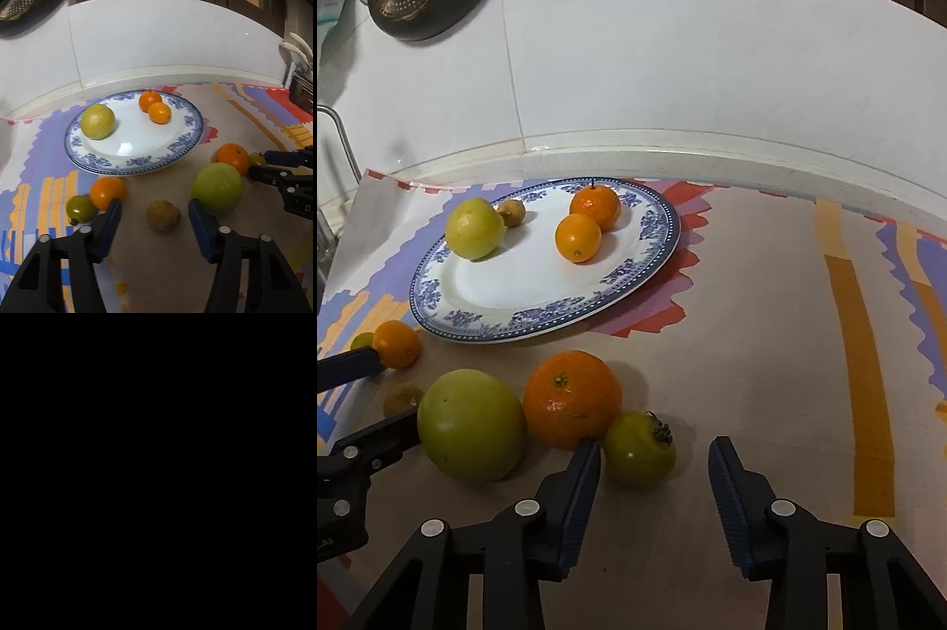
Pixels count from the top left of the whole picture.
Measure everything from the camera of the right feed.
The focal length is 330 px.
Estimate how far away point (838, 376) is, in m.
0.158
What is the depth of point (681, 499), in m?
0.125
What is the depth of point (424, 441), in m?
0.106
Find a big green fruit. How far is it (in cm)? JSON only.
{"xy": [472, 425], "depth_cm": 10.6}
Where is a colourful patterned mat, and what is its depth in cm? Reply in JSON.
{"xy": [810, 336], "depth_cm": 17.6}
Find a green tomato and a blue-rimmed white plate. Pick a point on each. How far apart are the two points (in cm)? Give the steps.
Green tomato: pixel (639, 448), depth ≈ 11.5 cm
Blue-rimmed white plate: pixel (521, 287), depth ≈ 20.8 cm
Offset in the image plane ≈ 11.6 cm
Depth offset = 20.8 - 11.5 = 9.3 cm
Straight-line distance = √(offset in the image plane² + depth offset²) = √(11.6² + 9.3²) = 14.9 cm
